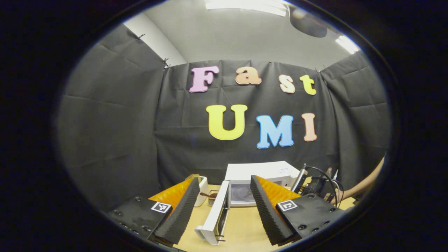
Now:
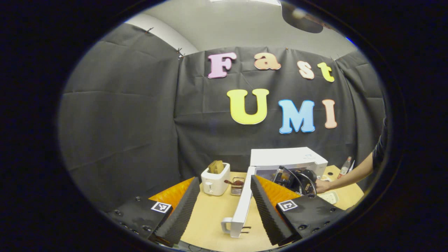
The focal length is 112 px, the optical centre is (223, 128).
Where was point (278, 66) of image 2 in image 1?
[259, 81]
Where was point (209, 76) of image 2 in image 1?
[190, 90]
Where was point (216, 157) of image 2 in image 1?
[194, 170]
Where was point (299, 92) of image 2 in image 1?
[278, 107]
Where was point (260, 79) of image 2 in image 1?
[240, 95]
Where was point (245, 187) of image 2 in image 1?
[217, 200]
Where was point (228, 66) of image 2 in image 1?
[209, 80]
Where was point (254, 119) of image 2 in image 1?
[232, 135]
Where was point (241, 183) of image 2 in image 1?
[216, 196]
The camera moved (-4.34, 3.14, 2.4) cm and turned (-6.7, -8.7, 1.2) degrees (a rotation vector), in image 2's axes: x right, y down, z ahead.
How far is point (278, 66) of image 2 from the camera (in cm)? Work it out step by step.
Same point in image 1: (259, 81)
Lens distortion: too large to triangulate
Depth ~ 81.6 cm
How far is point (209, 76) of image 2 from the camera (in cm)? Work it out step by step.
Same point in image 1: (190, 90)
Lens distortion: too large to triangulate
Depth ~ 96.2 cm
